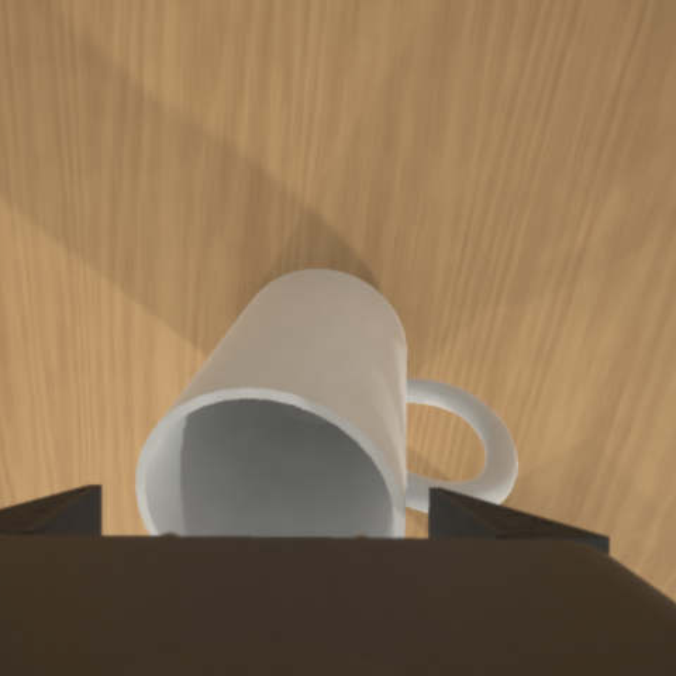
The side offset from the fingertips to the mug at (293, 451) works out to 1.2 centimeters to the right.
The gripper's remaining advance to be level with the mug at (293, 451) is 9.9 centimeters.
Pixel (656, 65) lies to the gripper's right.
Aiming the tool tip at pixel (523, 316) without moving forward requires 10.6 centimeters to the right and 5.3 centimeters up.
